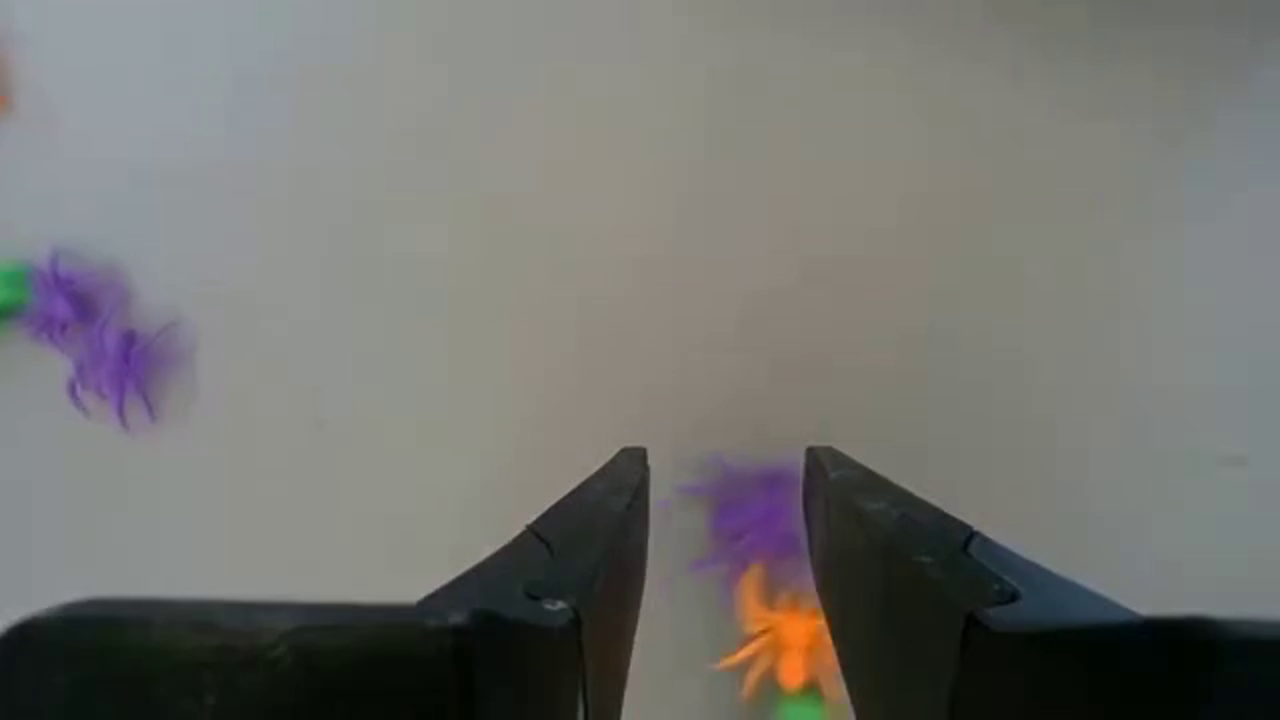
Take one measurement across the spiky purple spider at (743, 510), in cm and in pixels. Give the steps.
Physical size ≈ 2.1 cm
Endpoints: (740, 465), (748, 567)
Size in the image = sqrt((748 - 740)^2 + (567 - 465)^2) = 102 px
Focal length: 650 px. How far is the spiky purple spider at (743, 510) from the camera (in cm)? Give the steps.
Distance from the camera = focal length * physical size / size in the image = 650 * 2.1 / 102 = 13.4 cm
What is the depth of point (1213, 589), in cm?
11.7
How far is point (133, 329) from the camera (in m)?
0.164
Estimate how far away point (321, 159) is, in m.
0.155
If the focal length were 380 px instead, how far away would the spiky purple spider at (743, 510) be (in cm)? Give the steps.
Distance from the camera = focal length * physical size / size in the image = 380 * 2.1 / 102 = 7.8 cm
